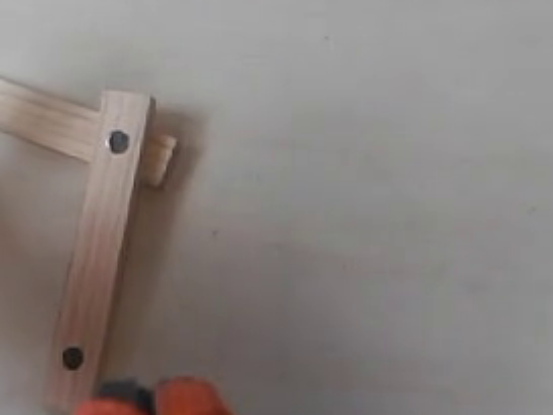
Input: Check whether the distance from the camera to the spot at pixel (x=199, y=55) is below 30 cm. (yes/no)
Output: no
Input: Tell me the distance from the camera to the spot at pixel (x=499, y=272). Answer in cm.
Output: 32.6 cm
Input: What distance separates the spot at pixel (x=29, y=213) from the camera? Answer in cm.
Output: 35.3 cm
